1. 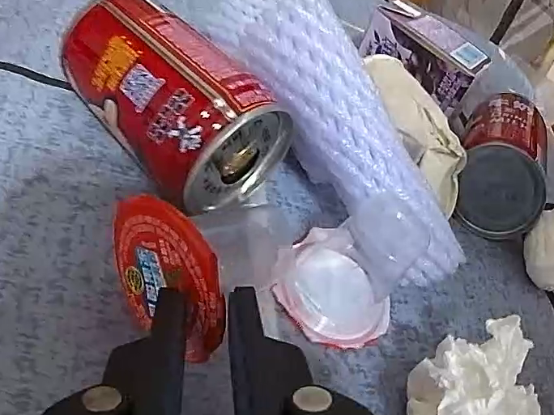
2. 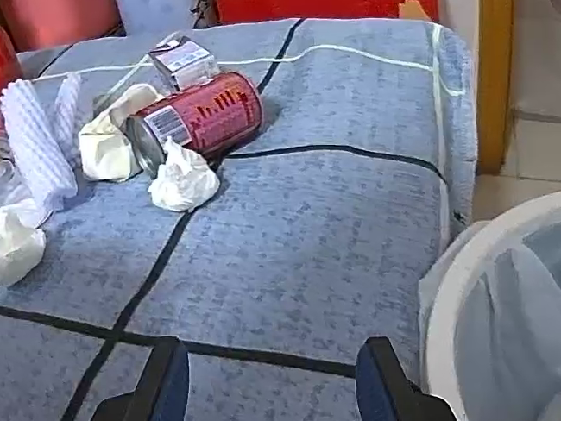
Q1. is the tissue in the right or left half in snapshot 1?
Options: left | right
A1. right

